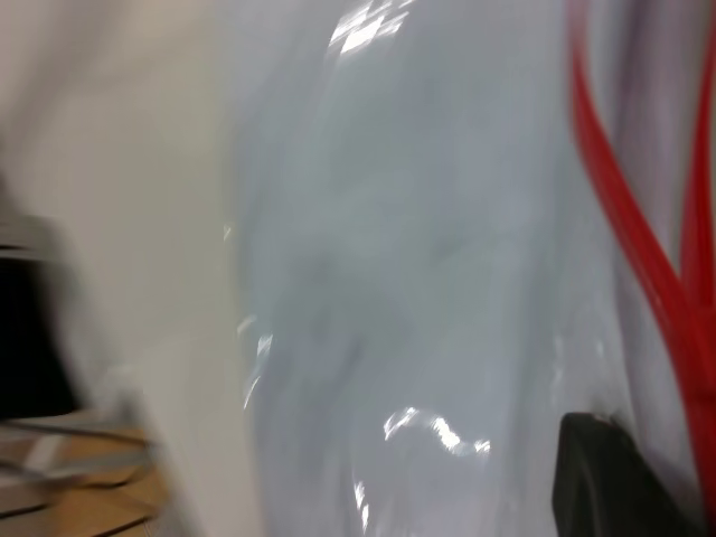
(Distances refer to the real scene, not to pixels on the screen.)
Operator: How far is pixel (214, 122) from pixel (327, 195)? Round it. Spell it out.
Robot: Nine centimetres
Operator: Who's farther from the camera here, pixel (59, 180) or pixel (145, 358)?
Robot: Pixel (59, 180)
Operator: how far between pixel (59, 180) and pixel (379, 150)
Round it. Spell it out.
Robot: Twenty-eight centimetres
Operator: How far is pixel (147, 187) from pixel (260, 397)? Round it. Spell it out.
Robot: Fifteen centimetres
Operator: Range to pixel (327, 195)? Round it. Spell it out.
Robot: Twenty-seven centimetres
